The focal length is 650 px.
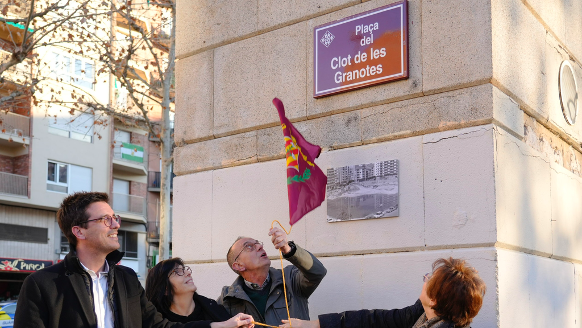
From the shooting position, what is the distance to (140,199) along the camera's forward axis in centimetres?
3344

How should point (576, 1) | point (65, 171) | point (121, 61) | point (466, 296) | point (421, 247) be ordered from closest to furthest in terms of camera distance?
point (466, 296), point (421, 247), point (576, 1), point (121, 61), point (65, 171)

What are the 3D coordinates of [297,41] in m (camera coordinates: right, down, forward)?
(0.05, -1.00, 5.30)

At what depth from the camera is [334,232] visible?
15.9 ft

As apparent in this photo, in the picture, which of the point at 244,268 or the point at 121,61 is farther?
the point at 121,61

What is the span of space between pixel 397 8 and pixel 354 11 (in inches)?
15.1

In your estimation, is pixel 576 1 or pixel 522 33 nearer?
pixel 522 33

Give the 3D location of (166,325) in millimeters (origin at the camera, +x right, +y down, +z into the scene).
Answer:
(-733, 951, 3820)

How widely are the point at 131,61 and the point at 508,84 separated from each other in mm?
23450

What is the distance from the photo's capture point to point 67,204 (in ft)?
11.7

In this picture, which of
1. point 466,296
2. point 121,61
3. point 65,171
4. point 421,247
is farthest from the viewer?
point 65,171

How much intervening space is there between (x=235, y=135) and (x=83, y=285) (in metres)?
2.44

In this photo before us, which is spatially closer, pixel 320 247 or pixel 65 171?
pixel 320 247

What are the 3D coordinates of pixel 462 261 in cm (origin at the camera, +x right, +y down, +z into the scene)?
(91, 52, 344)

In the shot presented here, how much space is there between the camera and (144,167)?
1328 inches

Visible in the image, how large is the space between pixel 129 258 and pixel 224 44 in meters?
28.5

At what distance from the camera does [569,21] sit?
572 centimetres

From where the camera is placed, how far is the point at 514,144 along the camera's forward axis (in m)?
4.43

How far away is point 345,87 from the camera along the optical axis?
194 inches

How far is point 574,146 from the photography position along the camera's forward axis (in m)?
5.54

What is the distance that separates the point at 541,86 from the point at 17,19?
1065cm

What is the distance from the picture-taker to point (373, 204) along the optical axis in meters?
4.62

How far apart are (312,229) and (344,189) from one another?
427 millimetres
